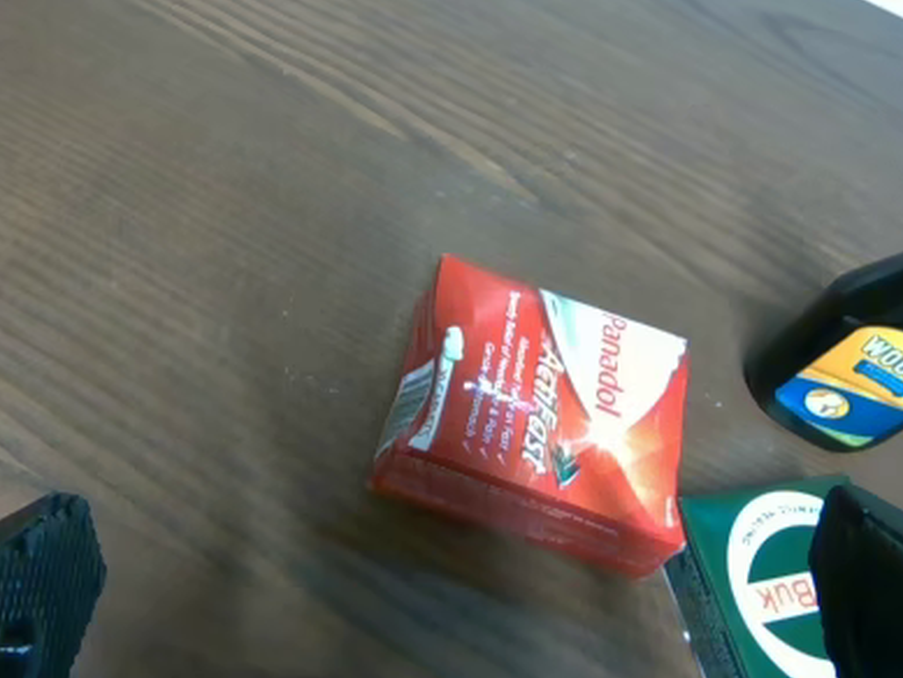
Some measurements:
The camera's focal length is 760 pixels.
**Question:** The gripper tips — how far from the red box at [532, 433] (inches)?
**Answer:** ~4.6 in

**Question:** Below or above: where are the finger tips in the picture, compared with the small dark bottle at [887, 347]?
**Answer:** below

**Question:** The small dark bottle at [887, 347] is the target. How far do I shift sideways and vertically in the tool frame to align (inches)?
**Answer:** right by 5.6 in, down by 2.1 in

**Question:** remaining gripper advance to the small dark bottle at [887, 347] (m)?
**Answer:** ~0.128 m

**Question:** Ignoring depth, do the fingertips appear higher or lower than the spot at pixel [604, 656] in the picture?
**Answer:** higher

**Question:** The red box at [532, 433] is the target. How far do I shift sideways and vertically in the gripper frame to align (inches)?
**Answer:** right by 1.1 in, down by 2.4 in

